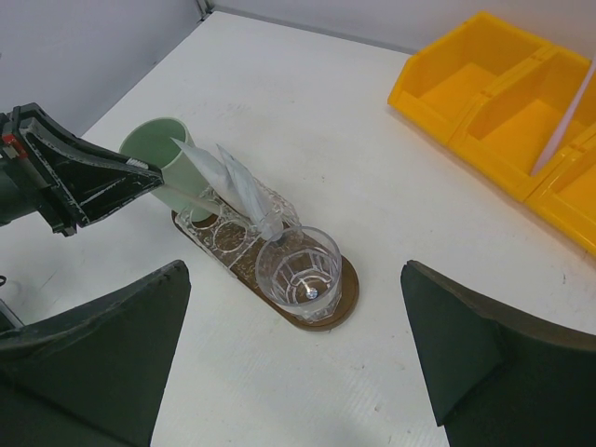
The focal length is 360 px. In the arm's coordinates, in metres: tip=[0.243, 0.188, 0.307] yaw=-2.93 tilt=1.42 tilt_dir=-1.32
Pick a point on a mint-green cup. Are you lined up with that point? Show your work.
Mint-green cup: pixel (150, 144)
Going straight down, the gripper lands at: (351, 375)
Offset right in the image ~ -0.226 m
Offset up in the image ~ 0.259 m
Image right, in the arm's axes = (cos(yaw), sin(yaw)) = (cos(-2.93), sin(-2.93)) = (-0.978, -0.210)
Image up, in the arm's axes = (-sin(yaw), cos(yaw)) = (0.210, -0.978)
Move = offset right * image right + offset up * image up = -0.226 * (-0.978, -0.210) + 0.259 * (0.210, -0.978) = (0.275, -0.206) m
New position = tip + move = (0.243, 0.188) + (0.275, -0.206) = (0.518, -0.018) m
Length of the move = sqrt(0.275**2 + (-0.206)**2) = 0.344 m
Lined up (within 0.02 m)? 0.344 >= 0.02, so no
